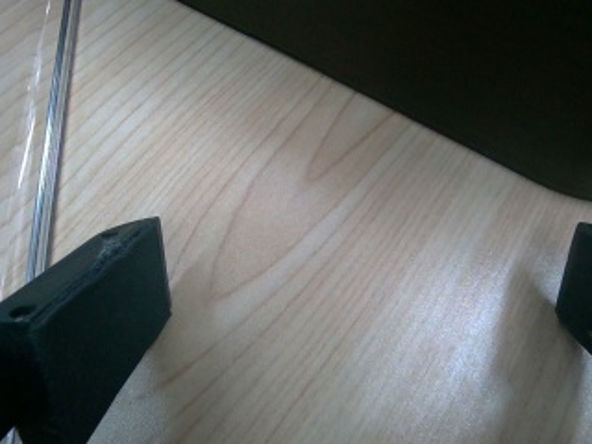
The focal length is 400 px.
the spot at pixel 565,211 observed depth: 10 cm
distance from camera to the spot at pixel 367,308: 9 cm
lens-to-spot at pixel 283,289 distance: 10 cm
